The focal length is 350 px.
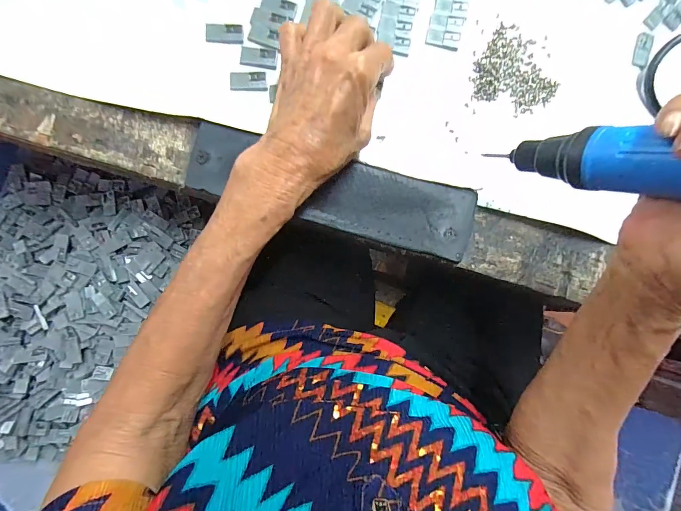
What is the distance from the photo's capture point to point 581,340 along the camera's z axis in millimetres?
216

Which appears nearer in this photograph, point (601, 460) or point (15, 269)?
point (601, 460)

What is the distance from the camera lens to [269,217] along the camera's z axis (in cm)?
20.9

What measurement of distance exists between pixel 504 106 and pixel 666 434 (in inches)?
41.03

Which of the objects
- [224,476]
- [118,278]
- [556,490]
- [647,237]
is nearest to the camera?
[647,237]

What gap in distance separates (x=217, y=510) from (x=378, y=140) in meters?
0.260

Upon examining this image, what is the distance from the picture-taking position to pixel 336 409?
24.0cm

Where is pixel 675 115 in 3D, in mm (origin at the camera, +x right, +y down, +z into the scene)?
(140, -59, 148)

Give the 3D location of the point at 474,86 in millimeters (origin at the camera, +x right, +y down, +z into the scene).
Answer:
(110, -139, 289)

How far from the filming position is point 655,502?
86.6 centimetres

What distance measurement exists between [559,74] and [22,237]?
556mm

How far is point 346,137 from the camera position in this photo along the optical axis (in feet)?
0.706

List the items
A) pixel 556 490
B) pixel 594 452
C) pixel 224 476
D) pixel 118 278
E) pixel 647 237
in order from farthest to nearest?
pixel 118 278
pixel 556 490
pixel 594 452
pixel 224 476
pixel 647 237

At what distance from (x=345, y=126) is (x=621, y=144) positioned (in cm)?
14.0

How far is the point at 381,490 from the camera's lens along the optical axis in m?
0.209

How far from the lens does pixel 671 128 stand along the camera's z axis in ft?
0.481

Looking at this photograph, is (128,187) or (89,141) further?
(128,187)

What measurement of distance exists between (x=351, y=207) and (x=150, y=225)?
0.825ft

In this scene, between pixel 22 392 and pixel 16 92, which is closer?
pixel 16 92

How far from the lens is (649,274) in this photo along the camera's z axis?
16.7cm

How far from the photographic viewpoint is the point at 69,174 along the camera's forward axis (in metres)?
0.399

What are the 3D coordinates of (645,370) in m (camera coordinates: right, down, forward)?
(0.164, 0.062, 0.190)

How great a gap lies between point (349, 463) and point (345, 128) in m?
0.204
